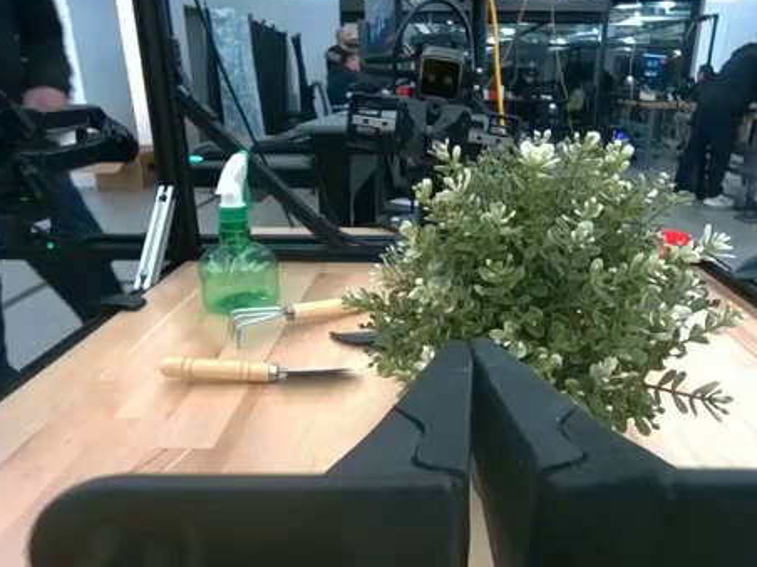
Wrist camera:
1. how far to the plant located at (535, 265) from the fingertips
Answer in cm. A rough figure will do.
14
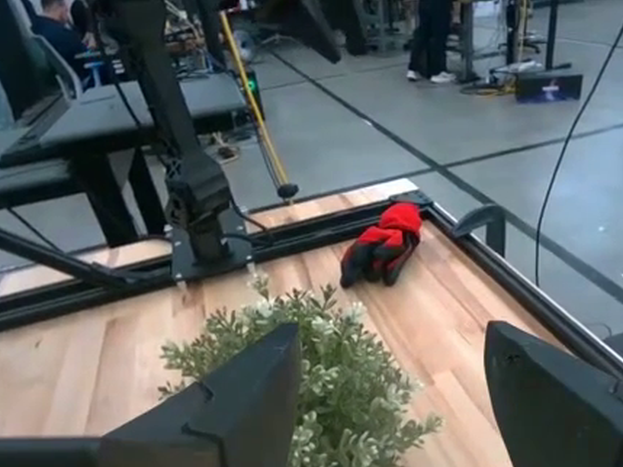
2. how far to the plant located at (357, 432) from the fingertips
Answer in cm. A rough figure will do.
18
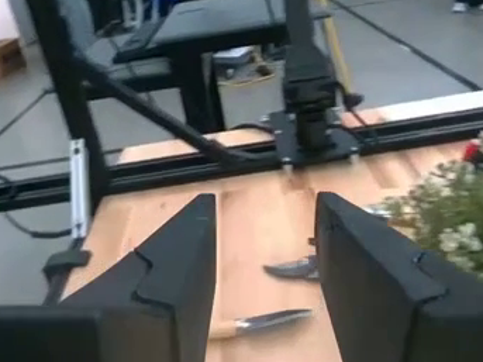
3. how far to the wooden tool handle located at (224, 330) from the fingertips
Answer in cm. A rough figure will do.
39
